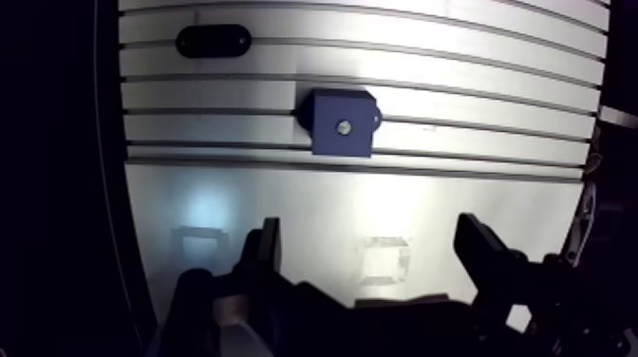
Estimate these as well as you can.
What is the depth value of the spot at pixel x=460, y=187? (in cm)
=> 53.0 cm
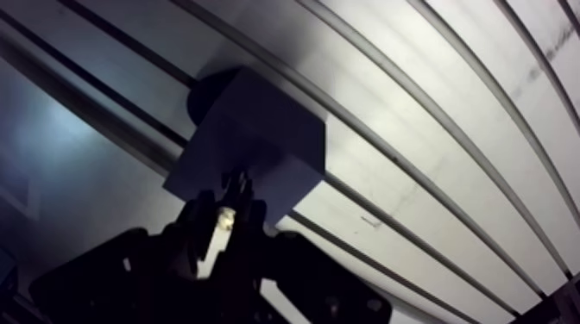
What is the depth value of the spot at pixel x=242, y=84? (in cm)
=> 19.8 cm
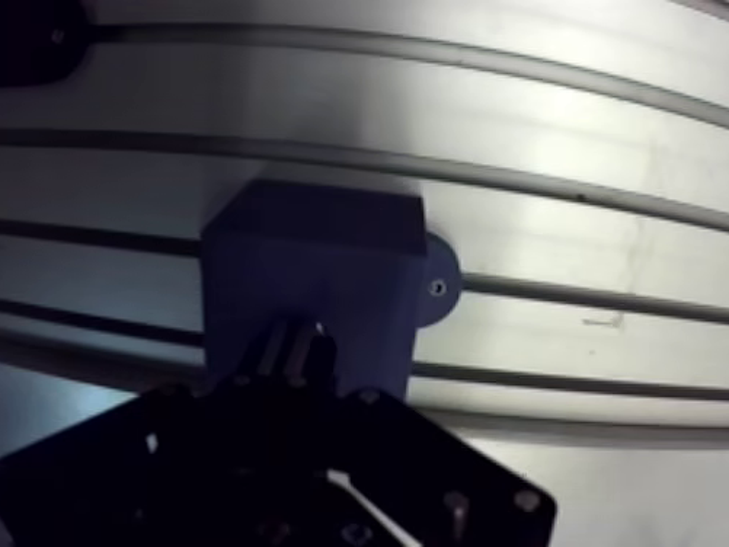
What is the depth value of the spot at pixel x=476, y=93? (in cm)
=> 21.8 cm
